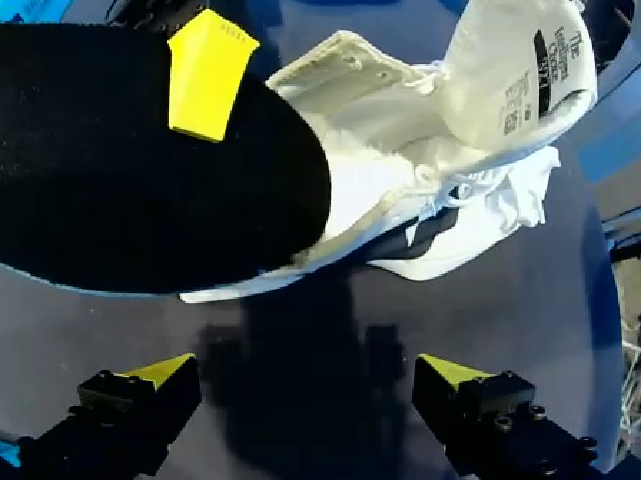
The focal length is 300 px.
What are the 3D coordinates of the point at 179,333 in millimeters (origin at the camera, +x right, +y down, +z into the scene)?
(-94, 63, 180)

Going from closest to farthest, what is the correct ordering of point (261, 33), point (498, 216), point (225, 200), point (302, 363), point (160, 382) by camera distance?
point (160, 382) < point (225, 200) < point (498, 216) < point (302, 363) < point (261, 33)

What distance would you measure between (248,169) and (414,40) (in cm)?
27.9

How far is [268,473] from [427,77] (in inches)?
9.89

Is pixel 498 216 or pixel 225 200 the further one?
pixel 498 216

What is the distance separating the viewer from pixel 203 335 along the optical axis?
18.1 centimetres

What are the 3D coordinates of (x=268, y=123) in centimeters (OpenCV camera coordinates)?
(-1.9, -4.3, 10.6)

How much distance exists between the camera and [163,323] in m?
0.180

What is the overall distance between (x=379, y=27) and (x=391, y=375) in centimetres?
32.7

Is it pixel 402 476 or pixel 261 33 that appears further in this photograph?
pixel 261 33

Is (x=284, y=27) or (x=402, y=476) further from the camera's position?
(x=284, y=27)

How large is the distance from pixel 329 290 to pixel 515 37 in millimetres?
173

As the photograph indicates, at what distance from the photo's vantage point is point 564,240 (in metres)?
0.218

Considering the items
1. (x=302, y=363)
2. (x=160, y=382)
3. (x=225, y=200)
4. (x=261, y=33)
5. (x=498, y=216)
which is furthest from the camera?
(x=261, y=33)

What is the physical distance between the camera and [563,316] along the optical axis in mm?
201

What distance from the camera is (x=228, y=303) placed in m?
0.187

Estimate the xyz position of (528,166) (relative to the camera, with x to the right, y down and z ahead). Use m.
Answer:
(0.118, -0.042, 0.138)

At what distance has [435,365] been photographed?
0.291ft

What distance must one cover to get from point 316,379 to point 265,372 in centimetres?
3.3

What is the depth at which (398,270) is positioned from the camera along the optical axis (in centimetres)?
19.0

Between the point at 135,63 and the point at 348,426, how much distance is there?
0.219 meters

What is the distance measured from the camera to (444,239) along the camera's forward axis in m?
0.159

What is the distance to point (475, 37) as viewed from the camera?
0.283ft
